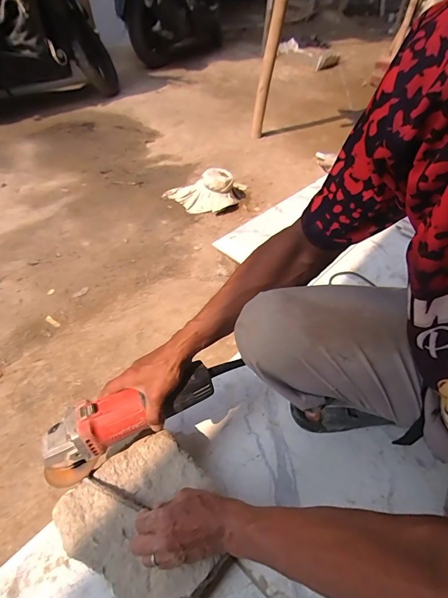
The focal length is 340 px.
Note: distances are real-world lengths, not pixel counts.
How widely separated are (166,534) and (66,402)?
0.454 meters

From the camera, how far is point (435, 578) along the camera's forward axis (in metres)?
0.220

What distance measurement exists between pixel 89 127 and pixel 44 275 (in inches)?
57.59

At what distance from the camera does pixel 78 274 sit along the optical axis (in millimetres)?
1219

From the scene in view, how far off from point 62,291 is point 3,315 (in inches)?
7.35

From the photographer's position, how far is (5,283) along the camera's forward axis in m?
1.160

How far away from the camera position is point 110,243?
1.377 metres

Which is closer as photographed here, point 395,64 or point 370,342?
point 395,64

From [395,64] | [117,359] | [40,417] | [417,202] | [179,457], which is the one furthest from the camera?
[117,359]

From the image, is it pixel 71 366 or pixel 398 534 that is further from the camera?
pixel 71 366

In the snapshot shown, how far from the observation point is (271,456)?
23.26 inches

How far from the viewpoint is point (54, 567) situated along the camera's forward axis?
467 millimetres

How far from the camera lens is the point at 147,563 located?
398 mm

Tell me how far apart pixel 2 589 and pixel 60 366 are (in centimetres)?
47.6

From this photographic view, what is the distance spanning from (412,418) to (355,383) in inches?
4.35

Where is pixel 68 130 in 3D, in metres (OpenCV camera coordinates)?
(-0.977, -1.059, 2.111)

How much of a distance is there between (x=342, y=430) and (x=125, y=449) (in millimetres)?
386

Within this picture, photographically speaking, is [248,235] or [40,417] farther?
[248,235]

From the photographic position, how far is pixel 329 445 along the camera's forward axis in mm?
617

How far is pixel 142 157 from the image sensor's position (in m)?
1.923

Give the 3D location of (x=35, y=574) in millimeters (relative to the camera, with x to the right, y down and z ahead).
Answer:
(-258, 377, 460)

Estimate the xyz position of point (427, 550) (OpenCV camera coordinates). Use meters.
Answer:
(0.143, 0.177, 0.236)

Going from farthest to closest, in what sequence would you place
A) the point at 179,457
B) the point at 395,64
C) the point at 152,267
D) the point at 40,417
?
the point at 152,267, the point at 40,417, the point at 179,457, the point at 395,64
